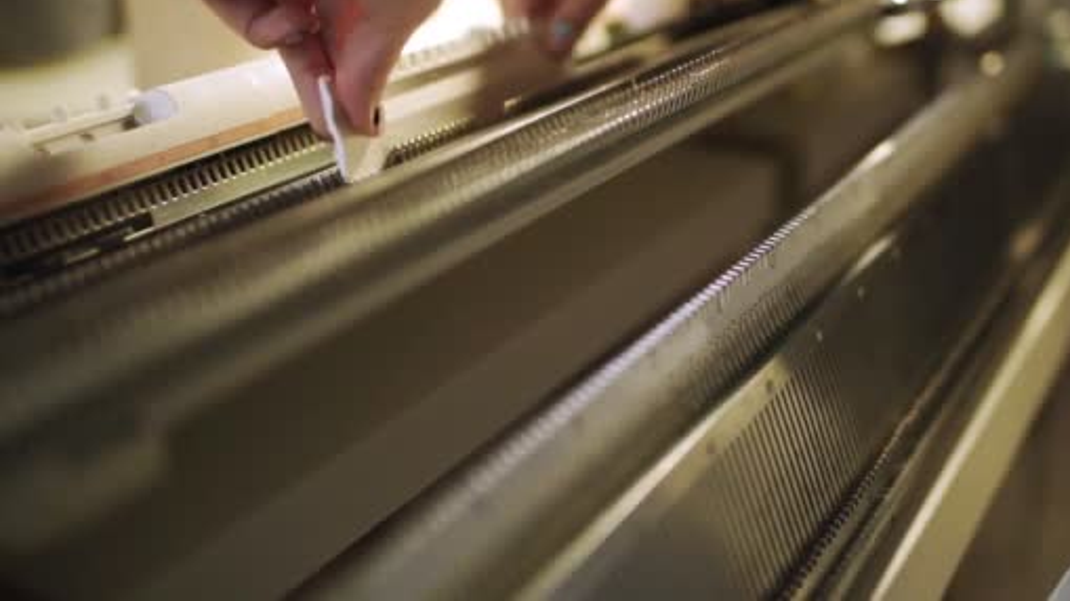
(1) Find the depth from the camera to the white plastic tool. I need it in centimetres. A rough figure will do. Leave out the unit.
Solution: 51
